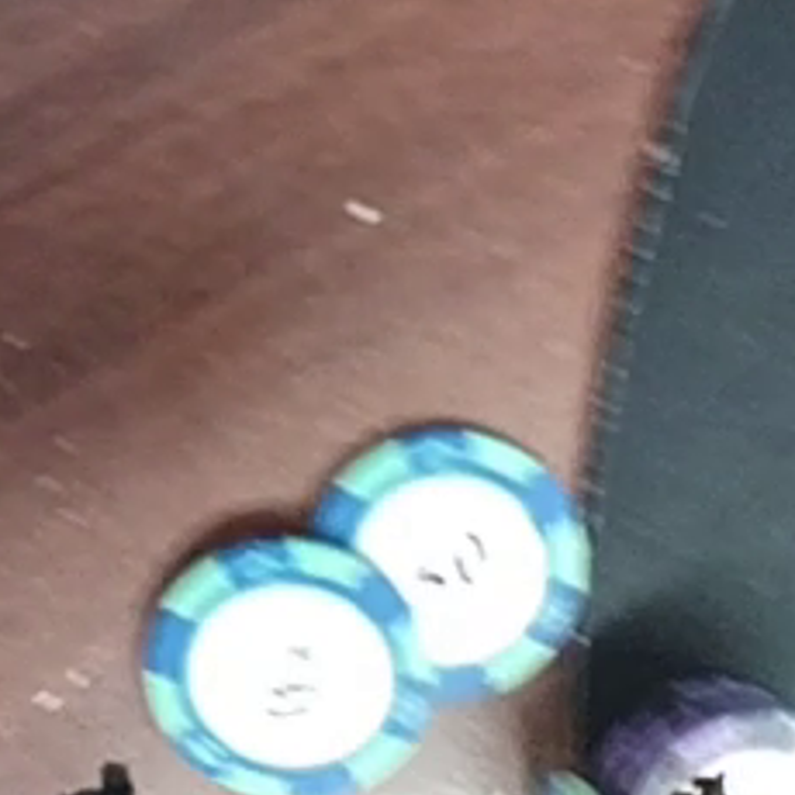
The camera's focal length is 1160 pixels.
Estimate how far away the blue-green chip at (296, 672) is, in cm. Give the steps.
Actual span ≈ 4.0 cm
Edges: (146, 672), (430, 672)
Span in pixels = 430 - 146 = 284 px
Depth = focal length * actual span / span in pixels = 1160 * 4.0 / 284 = 16.3 cm
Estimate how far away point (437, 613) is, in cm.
16.1
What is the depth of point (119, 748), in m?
0.154
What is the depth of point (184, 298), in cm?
15.8
